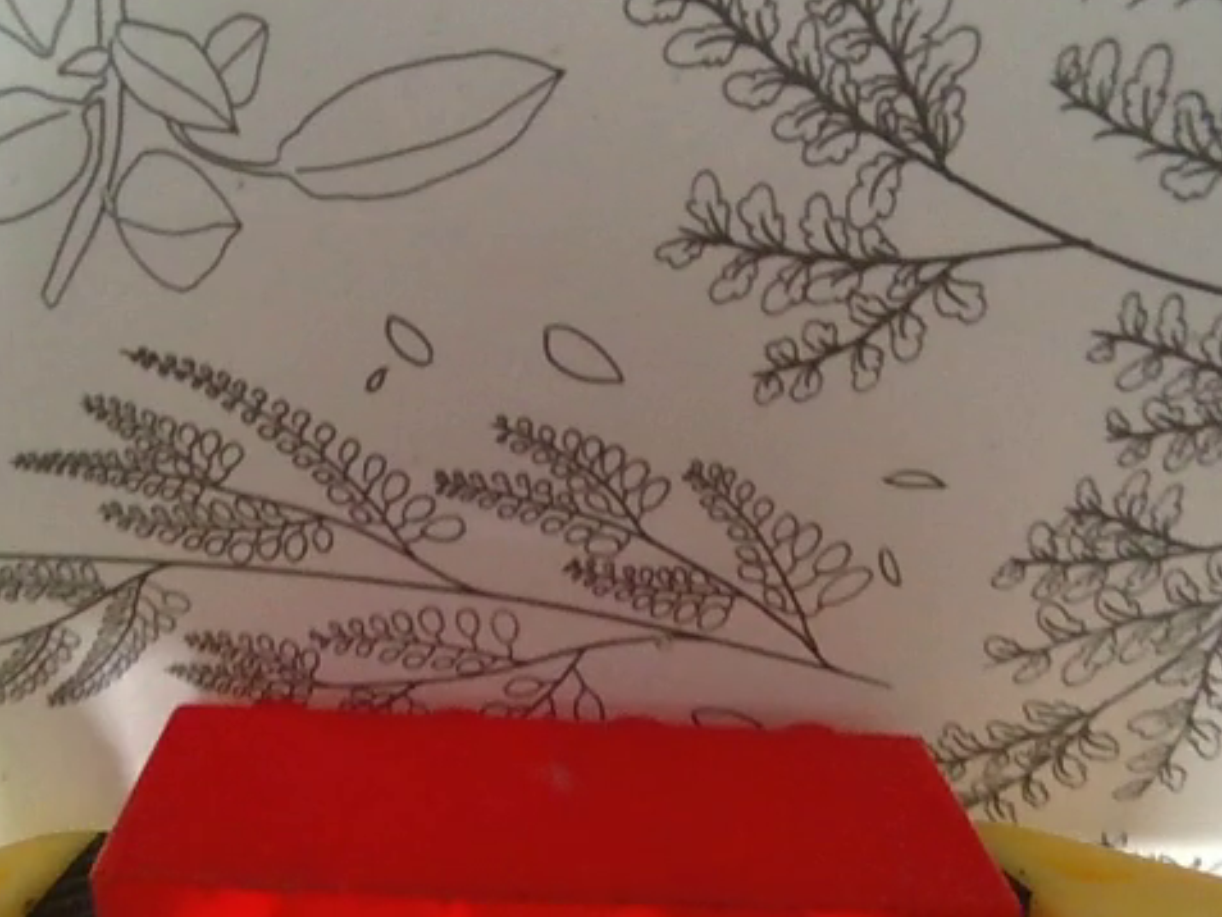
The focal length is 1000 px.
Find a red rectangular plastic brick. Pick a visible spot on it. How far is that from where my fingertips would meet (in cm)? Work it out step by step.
Where the fingertips would meet: at (527, 874), depth ≈ 9.3 cm
Red rectangular plastic brick: at (452, 910), depth ≈ 7.1 cm
Forward = object depth − fingertip depth = 7.1 − 9.3 = -2.2 cm
Right of the fingertips ≈ -0.6 cm
Down from the fingertips ≈ -0.6 cm
Straight-line distance = √(forward² + right² + down²) = √((-2.2)² + (-0.6)² + (-0.6)²) = 2.4 cm
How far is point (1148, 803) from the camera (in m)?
0.094
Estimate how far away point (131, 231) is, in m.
0.073
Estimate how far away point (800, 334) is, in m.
0.076
